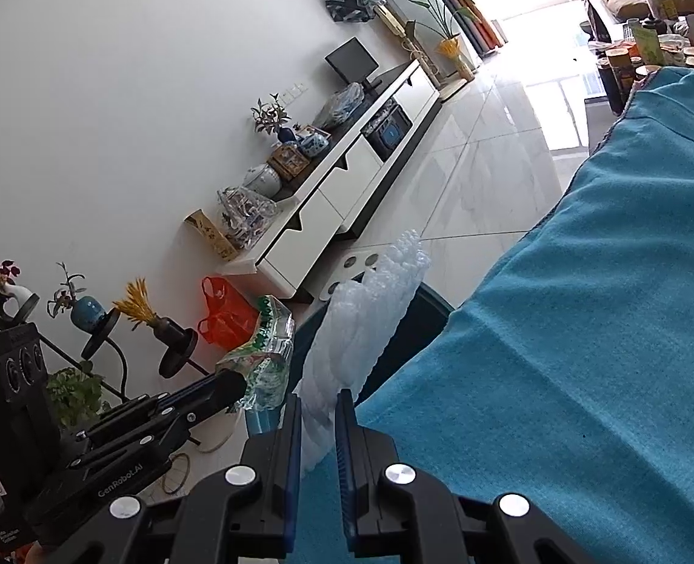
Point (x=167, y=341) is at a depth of 4.7 feet.
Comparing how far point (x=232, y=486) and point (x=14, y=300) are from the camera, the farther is point (x=14, y=300).
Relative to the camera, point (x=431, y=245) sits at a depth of 5.0 feet.
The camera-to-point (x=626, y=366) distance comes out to 0.4 feet.
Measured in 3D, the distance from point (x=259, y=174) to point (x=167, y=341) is 3.2 feet.
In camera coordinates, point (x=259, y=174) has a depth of 6.1 feet.
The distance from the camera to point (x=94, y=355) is 4.4 feet.
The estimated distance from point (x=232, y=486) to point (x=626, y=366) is 0.5 feet.
